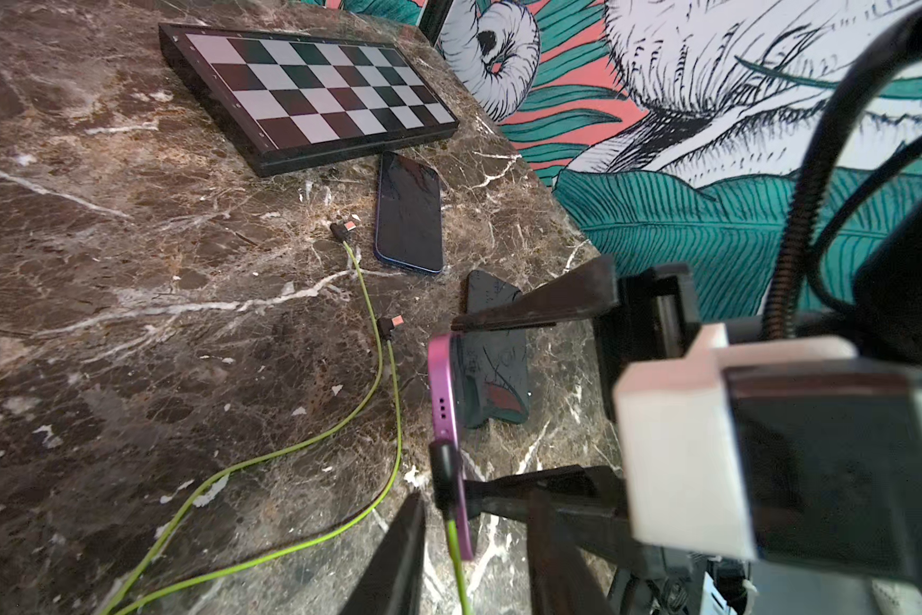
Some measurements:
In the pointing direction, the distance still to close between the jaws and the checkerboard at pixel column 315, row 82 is 36.4 cm.
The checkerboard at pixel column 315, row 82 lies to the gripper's left.
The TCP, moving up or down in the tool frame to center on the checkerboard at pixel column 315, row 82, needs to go 11.6 cm up.
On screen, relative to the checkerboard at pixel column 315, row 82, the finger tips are lower.
